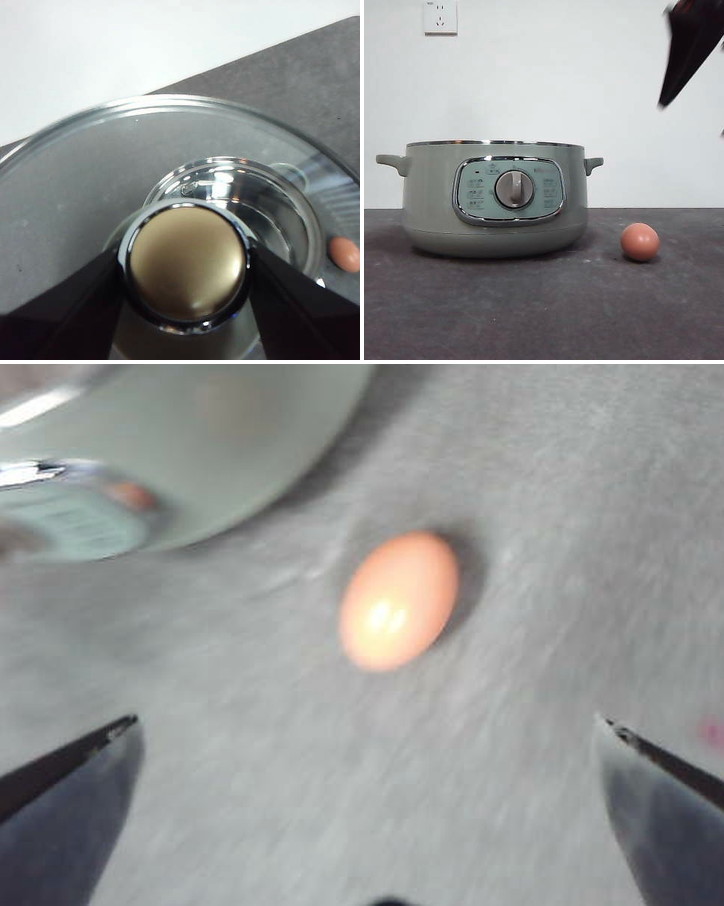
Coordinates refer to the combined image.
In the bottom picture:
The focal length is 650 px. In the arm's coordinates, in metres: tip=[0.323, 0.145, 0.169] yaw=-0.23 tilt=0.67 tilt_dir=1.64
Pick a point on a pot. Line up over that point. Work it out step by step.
Pot: pixel (241, 423)
Where the gripper would land: (459, 759)
Offset right in the picture ≈ -0.068 m
Offset up in the picture ≈ 0.118 m
Picture right, in the arm's axes = (cos(yaw), sin(yaw)) = (cos(-0.23), sin(-0.23)) = (0.974, -0.228)
Picture up, in the arm's axes = (-sin(yaw), cos(yaw)) = (0.228, 0.974)
Move = offset right * picture right + offset up * picture up = -0.068 * (0.974, -0.228) + 0.118 * (0.228, 0.974) = (-0.039, 0.130) m
Goal = tip + move = (0.323, 0.145) + (-0.039, 0.130) = (0.284, 0.275) m
Distance to move = sqrt((-0.039)^2 + 0.130^2) = 0.136 m
Lined up to begin with (within 0.02 m)? 0.136 >= 0.02, so no
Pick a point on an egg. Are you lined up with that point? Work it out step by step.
Egg: pixel (400, 600)
Where the gripper would land: (459, 759)
Offset right in the picture ≈ -0.017 m
Offset up in the picture ≈ 0.061 m
Picture right, in the arm's axes = (cos(yaw), sin(yaw)) = (cos(-0.23), sin(-0.23)) = (0.974, -0.228)
Picture up, in the arm's axes = (-sin(yaw), cos(yaw)) = (0.228, 0.974)
Move = offset right * picture right + offset up * picture up = -0.017 * (0.974, -0.228) + 0.061 * (0.228, 0.974) = (-0.003, 0.063) m
Goal = tip + move = (0.323, 0.145) + (-0.003, 0.063) = (0.320, 0.208) m
Distance to move = sqrt((-0.003)^2 + 0.063^2) = 0.063 m
Lined up (within 0.02 m)? 0.063 >= 0.02, so no
